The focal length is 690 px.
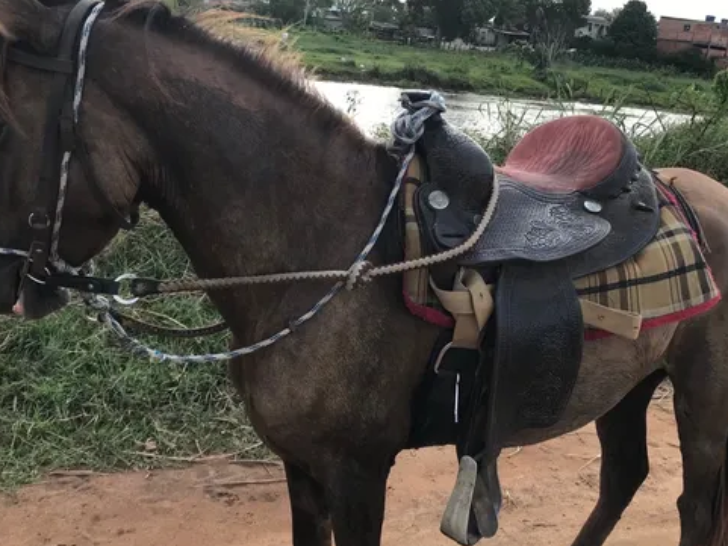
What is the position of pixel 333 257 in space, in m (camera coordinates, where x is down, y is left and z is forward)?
(-0.04, 0.08, 1.74)

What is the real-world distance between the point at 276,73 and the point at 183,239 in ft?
1.61

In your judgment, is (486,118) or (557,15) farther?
(557,15)

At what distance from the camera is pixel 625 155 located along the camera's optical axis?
7.32 feet

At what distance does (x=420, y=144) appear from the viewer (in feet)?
6.06

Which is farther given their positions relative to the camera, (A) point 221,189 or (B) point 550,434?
(B) point 550,434

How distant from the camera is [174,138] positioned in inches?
65.0

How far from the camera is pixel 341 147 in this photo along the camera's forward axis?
71.2 inches

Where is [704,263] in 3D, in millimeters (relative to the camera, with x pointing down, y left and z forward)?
(-29, -1102, 2196)

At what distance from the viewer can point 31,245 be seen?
1.61 meters

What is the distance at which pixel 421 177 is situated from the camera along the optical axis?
183 cm

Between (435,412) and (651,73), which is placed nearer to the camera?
(435,412)

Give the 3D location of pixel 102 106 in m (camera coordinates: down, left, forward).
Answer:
(-0.38, 0.60, 1.59)

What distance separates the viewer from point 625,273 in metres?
2.05

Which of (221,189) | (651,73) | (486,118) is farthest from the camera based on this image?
(651,73)

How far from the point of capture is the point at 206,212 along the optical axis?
5.69ft

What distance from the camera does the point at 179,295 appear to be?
4466mm

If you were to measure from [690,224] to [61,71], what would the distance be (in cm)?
202

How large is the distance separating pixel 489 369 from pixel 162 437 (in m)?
2.33

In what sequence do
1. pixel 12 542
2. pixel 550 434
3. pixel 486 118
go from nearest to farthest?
pixel 550 434 → pixel 12 542 → pixel 486 118

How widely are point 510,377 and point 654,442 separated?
2.77 meters

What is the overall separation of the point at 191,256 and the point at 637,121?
20.2ft

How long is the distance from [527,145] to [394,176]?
38.2 inches
